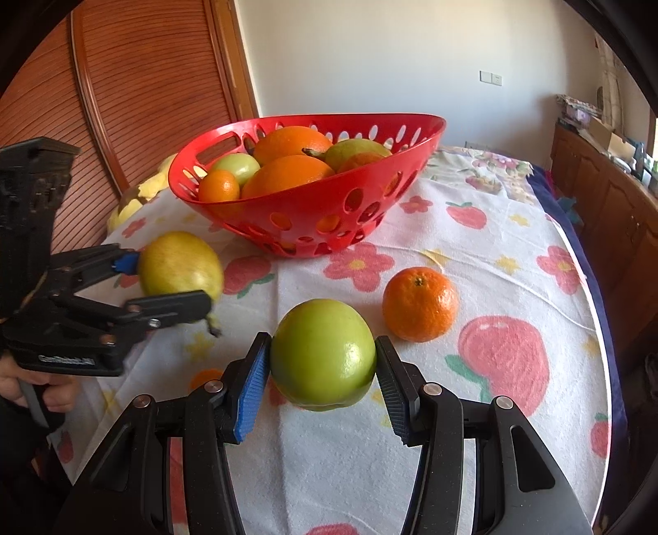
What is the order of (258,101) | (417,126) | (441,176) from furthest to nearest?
(258,101), (441,176), (417,126)

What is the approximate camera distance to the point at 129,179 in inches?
25.93

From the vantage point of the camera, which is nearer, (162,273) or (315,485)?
(315,485)

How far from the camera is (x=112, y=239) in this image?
12.80 inches

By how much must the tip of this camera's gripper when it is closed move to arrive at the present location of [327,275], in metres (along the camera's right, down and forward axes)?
(0.003, -0.034, 0.069)

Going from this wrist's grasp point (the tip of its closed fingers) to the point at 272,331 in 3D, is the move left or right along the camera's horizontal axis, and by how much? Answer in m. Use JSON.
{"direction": "left", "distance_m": 0.035}

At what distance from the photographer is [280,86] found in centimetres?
169.1

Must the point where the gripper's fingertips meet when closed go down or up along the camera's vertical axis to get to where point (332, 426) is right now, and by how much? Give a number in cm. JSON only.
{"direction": "down", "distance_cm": 4.7}

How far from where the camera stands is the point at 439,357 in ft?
0.452

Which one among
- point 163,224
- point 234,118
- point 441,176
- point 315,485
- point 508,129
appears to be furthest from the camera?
point 508,129

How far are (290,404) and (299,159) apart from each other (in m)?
0.169

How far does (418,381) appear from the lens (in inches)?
3.18

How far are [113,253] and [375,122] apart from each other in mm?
294

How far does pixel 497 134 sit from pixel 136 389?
7.272ft

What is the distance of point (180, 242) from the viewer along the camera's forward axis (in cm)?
14.2

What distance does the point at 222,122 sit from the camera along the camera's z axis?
1.013 m

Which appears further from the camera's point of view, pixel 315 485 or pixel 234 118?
pixel 234 118

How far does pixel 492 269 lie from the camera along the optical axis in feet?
0.582

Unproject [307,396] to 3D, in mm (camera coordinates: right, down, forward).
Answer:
(-6, 48, 89)

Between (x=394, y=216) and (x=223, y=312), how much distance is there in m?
0.182

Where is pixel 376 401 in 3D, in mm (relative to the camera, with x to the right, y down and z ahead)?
(30, 72, 125)

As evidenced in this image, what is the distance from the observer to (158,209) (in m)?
0.362

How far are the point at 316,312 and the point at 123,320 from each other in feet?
0.311

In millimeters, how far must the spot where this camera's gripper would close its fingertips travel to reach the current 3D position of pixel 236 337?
74

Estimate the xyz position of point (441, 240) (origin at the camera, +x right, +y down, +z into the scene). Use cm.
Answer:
(10.7, -2.8, 20.9)

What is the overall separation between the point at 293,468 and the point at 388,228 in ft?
0.683

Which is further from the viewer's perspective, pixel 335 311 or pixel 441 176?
pixel 441 176
